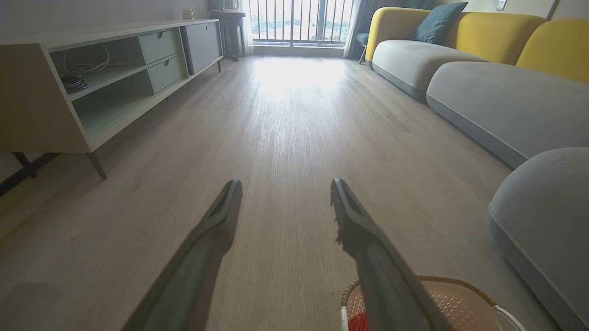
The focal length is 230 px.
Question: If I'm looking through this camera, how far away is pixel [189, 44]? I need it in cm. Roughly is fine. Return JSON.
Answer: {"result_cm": 155}

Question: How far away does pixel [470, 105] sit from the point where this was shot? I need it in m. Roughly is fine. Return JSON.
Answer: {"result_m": 1.21}

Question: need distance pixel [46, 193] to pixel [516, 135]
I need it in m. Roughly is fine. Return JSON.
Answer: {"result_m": 1.98}

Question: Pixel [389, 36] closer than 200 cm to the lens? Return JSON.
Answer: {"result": false}

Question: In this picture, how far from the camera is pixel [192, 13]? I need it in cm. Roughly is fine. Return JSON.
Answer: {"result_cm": 210}

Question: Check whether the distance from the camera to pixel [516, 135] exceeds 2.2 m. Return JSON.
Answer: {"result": false}

